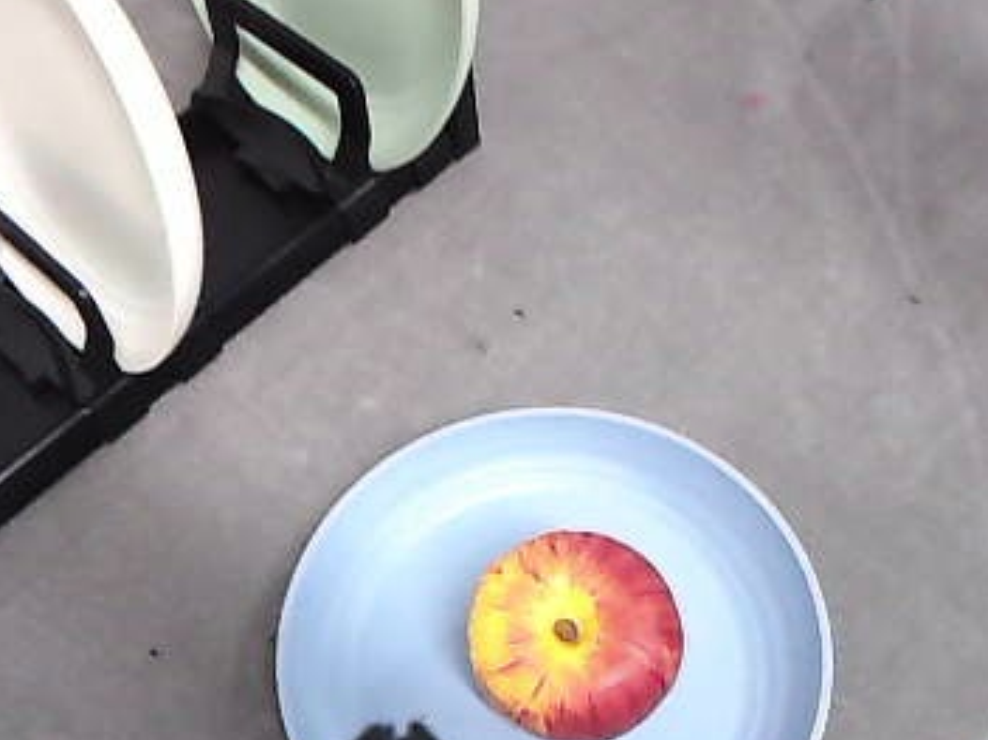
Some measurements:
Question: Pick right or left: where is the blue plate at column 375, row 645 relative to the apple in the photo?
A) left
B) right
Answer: A)

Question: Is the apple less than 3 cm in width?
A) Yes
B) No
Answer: B)

